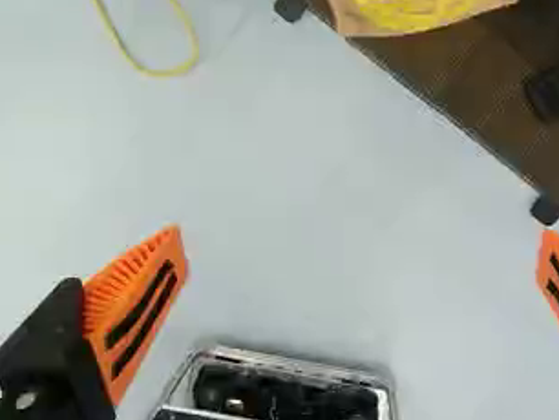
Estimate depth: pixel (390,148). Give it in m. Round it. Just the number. 1.15
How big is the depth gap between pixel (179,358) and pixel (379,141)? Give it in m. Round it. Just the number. 0.23
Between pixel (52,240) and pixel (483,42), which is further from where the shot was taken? pixel (52,240)
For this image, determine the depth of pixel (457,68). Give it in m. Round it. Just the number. 0.50
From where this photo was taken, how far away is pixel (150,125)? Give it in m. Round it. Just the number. 1.25
